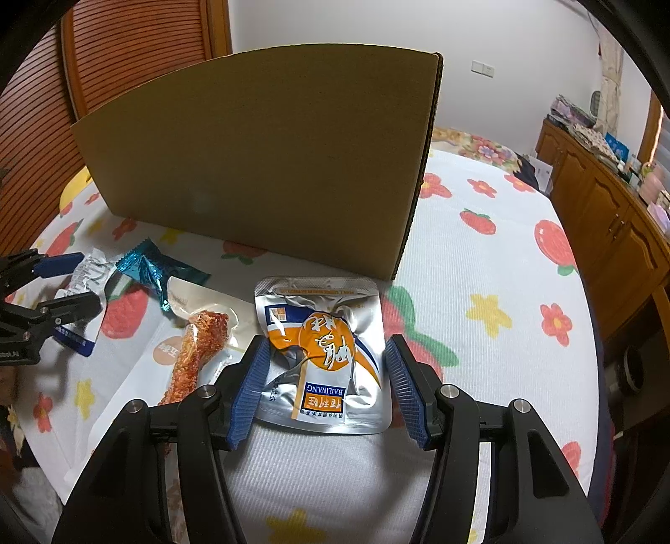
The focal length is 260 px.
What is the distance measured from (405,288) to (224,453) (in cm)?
13.3

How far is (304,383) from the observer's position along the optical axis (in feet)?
0.341

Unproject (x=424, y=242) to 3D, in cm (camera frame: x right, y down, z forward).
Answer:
(6.9, -2.5, 17.4)

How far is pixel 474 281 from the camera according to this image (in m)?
0.152

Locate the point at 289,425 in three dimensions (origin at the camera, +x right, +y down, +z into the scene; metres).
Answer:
(-0.017, 0.064, 0.098)

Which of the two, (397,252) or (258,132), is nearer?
(258,132)

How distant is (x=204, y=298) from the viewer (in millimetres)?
124

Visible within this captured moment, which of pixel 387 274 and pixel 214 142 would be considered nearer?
pixel 214 142

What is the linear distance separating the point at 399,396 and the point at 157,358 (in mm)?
117

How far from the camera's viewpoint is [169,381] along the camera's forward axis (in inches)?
3.85

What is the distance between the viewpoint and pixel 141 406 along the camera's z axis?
0.060 metres

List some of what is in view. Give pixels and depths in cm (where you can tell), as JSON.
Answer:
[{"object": "squarish silver pouch", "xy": [322, 347], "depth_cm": 11.3}, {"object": "long see-through pouch", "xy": [196, 342]}]

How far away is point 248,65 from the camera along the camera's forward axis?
72 millimetres

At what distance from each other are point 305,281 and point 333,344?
0.039 meters

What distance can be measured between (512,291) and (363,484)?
0.151 metres

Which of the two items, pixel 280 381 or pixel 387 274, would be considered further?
pixel 387 274

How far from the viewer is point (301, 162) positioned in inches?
4.17

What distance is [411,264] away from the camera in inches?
6.36
